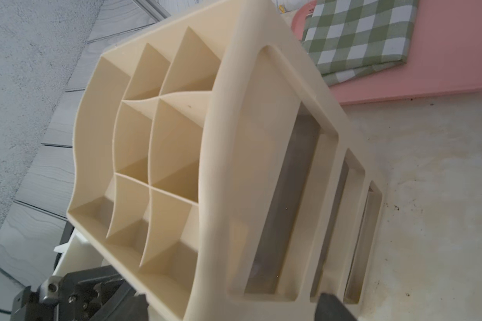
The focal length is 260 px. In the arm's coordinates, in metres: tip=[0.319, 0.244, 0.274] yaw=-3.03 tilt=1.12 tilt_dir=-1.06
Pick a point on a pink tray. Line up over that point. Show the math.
Pink tray: at (470, 26)
Where the gripper would land: (389, 308)
Gap right in the picture ≈ 0.161 m
Gap up in the picture ≈ 0.275 m
Picture right, in the arm's axes = (cos(yaw), sin(yaw)) = (cos(-3.03), sin(-3.03)) = (-0.994, -0.111)
Picture up, in the arm's axes = (-sin(yaw), cos(yaw)) = (0.111, -0.994)
Move = gap right × picture right + gap up × picture up = 0.161 × (-0.994, -0.111) + 0.275 × (0.111, -0.994) = (-0.130, -0.291) m
New position = tip + move = (0.319, 0.244) + (-0.130, -0.291) = (0.189, -0.047) m
Distance to move = √((-0.130)² + (-0.291)²) = 0.319 m
Lined up before the move (within 0.02 m)? 0.319 ≥ 0.02, so no
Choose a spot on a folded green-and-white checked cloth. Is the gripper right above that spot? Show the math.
Folded green-and-white checked cloth: at (366, 22)
Where the gripper would land: (389, 308)
Gap right in the picture ≈ 0.063 m (measured parallel to the ground, though from here the point appears left of the landing spot)
Gap up in the picture ≈ 0.348 m
Picture right, in the arm's axes = (cos(yaw), sin(yaw)) = (cos(-3.03), sin(-3.03)) = (-0.994, -0.111)
Picture up, in the arm's axes = (-sin(yaw), cos(yaw)) = (0.111, -0.994)
Move = gap right × picture right + gap up × picture up = 0.063 × (-0.994, -0.111) + 0.348 × (0.111, -0.994) = (-0.024, -0.353) m
New position = tip + move = (0.319, 0.244) + (-0.024, -0.353) = (0.295, -0.109) m
Distance to move = √((-0.024)² + (-0.353)²) = 0.354 m
Lined up (within 0.02 m)? 0.354 ≥ 0.02, so no
